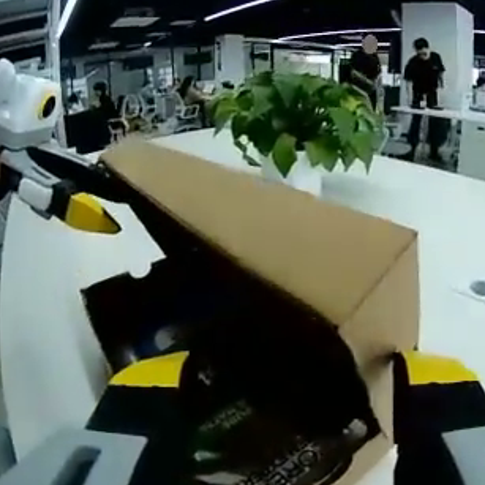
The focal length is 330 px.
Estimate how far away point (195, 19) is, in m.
5.434
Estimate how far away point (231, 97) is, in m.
0.679
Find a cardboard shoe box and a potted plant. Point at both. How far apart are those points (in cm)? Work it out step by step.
Cardboard shoe box: at (310, 398), depth ≈ 20.7 cm
Potted plant: at (296, 125), depth ≈ 63.6 cm
Difference across the image ≈ 29.9 cm
Depth difference = 63.6 - 20.7 = 42.9 cm
Total distance = √(difference across the image² + depth difference²) = √(29.9² + 42.9²) = 52.3 cm
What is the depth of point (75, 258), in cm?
52.5
